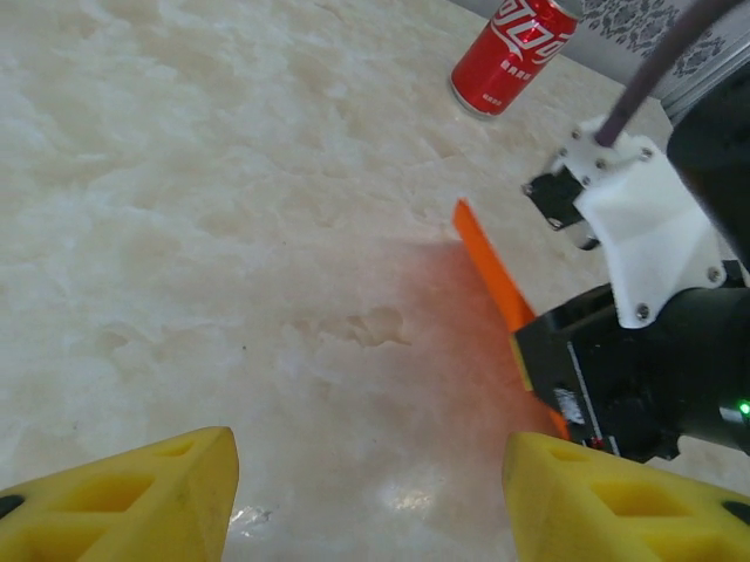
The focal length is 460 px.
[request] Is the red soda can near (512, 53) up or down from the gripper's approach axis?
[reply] up
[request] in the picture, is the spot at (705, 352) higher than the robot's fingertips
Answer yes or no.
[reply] yes
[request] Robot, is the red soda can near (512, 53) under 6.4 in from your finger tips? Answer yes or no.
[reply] no
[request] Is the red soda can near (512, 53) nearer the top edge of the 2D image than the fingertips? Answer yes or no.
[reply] yes
